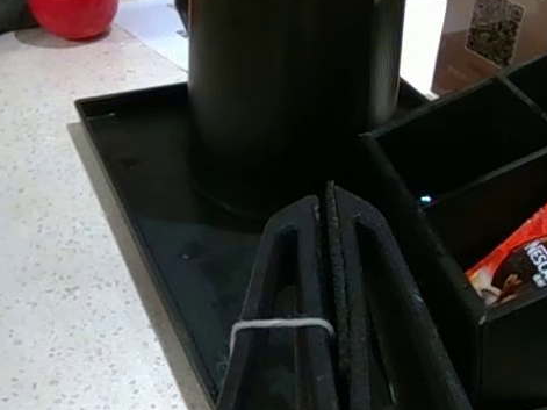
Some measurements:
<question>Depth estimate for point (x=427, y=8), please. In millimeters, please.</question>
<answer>752 mm</answer>
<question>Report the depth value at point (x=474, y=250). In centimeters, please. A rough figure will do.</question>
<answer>37 cm</answer>
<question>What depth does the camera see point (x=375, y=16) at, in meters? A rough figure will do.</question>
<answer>0.39 m</answer>
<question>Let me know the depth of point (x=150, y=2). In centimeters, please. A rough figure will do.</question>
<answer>74 cm</answer>
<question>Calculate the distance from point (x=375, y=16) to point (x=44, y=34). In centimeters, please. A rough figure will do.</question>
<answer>39 cm</answer>
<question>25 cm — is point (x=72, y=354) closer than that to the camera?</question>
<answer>No</answer>
